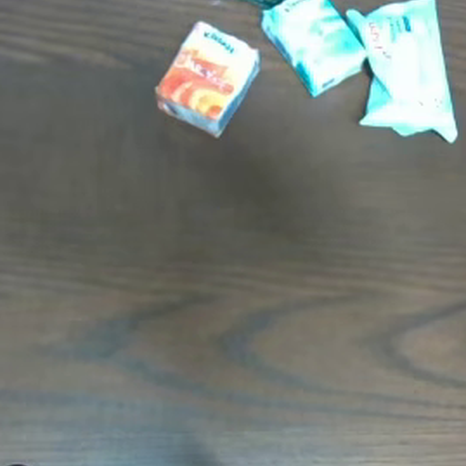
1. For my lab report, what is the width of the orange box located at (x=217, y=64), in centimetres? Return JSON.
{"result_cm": 5.6}
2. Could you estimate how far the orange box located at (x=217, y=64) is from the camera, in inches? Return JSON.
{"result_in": 16.6}
